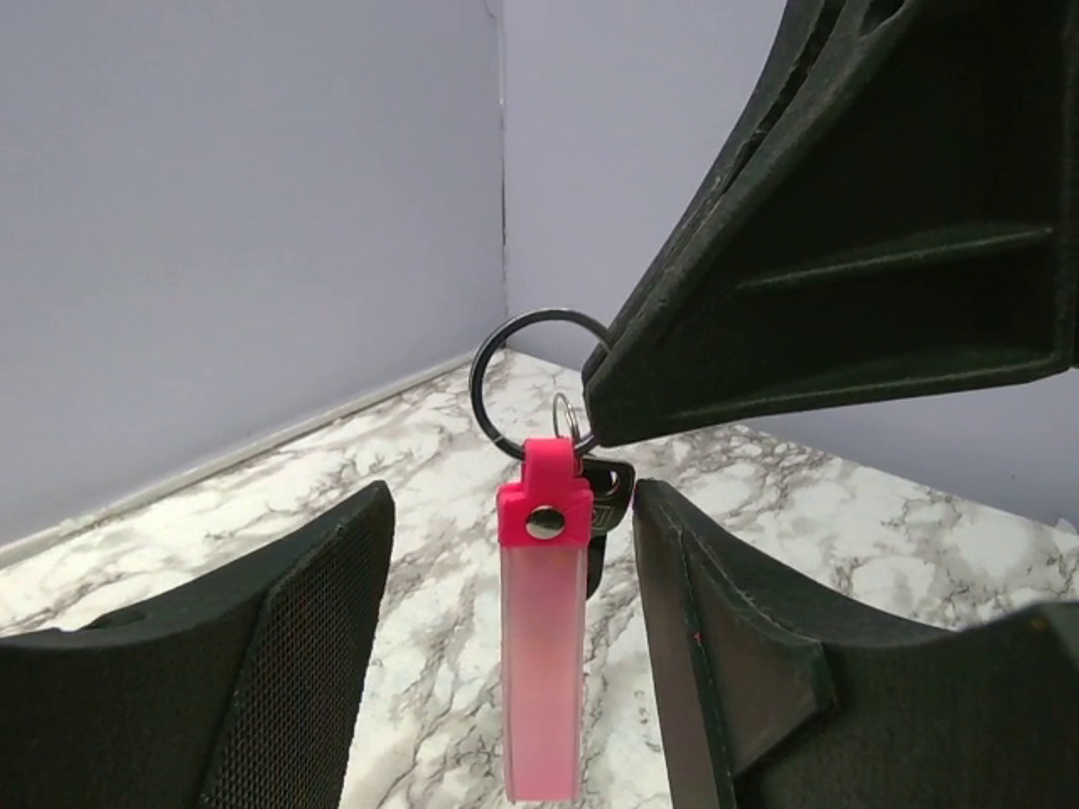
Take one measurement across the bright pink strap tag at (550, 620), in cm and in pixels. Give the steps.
Actual span ≈ 1.7 cm
Edges: (503, 620), (584, 620)
Span in the image = 584 - 503 = 81 px
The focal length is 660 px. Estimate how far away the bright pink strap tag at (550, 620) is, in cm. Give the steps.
Distance = focal length × actual span / span in the image = 660 × 1.7 / 81 = 13.9 cm
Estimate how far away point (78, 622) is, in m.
0.444
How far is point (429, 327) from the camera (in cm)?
83.1
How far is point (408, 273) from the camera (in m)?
0.780
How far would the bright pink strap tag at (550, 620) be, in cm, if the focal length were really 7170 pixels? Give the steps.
Distance = focal length × actual span / span in the image = 7170 × 1.7 / 81 = 150.5 cm
